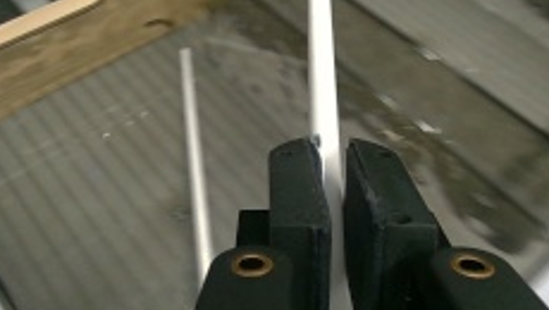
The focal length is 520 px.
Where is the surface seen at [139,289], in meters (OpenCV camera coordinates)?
(-0.061, 0.061, 0.237)

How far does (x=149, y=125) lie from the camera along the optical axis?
288 millimetres

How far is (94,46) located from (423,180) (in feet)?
0.69

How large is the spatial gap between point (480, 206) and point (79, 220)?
18.4 centimetres

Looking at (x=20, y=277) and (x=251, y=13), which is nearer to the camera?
(x=20, y=277)

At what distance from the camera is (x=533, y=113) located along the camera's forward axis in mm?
309

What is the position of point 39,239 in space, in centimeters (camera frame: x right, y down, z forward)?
(-11.2, 4.0, 24.8)

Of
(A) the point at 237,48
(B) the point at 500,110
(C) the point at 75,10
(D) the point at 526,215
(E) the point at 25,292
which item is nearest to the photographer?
(D) the point at 526,215

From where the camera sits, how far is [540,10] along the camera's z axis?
1.172 ft

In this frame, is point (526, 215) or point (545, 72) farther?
point (545, 72)

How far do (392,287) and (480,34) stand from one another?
0.31 metres

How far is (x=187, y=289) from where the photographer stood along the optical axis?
23.8 cm

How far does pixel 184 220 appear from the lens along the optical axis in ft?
0.84

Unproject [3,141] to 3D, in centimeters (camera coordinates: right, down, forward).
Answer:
(-14.4, -0.7, 27.8)

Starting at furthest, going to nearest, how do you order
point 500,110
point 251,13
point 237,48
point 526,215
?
point 237,48 → point 251,13 → point 500,110 → point 526,215

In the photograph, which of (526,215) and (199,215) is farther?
(199,215)

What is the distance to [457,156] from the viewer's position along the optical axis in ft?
0.65

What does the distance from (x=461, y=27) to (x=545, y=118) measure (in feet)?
0.28

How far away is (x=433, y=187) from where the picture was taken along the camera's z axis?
214 mm

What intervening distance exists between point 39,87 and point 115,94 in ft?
0.14

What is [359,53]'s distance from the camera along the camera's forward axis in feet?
0.86

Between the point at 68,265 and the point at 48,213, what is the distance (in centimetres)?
3.1

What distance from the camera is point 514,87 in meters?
0.32
